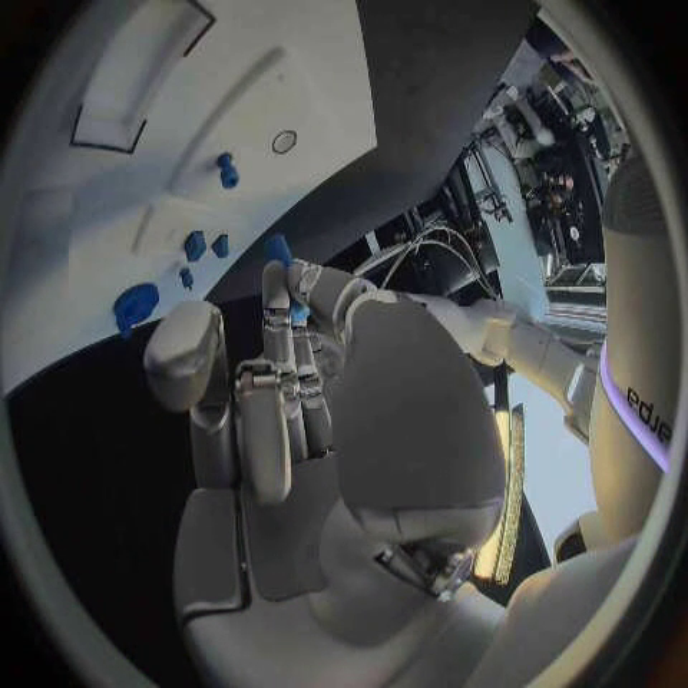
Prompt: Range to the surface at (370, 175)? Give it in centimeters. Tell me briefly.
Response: Looks like 25.6 centimeters.

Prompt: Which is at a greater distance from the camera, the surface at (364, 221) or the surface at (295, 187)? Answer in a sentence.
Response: The surface at (364, 221) is farther.

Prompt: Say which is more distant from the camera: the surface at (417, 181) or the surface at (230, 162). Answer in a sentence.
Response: The more distant is the surface at (417, 181).

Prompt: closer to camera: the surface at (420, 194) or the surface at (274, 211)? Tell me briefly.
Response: The surface at (274, 211), it seems.

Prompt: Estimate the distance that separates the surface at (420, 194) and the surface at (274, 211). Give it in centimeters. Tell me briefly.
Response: Somewhere around 41.9 centimeters.

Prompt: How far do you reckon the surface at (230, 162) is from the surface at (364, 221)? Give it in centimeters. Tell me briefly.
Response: Approximately 40.9 centimeters.

